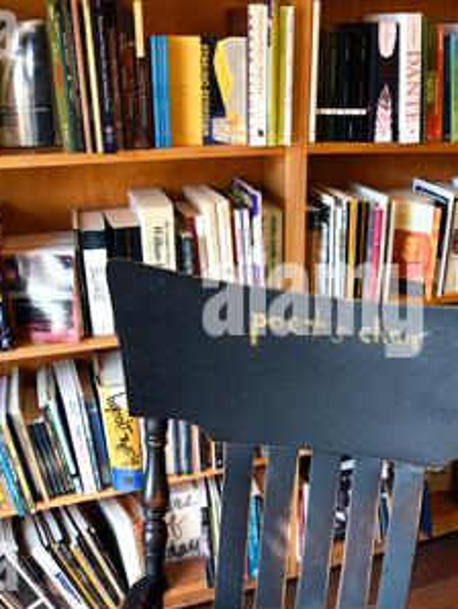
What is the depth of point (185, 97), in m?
1.187
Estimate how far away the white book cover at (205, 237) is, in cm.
128.7
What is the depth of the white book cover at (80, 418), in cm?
133.9
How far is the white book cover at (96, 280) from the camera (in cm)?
124.7
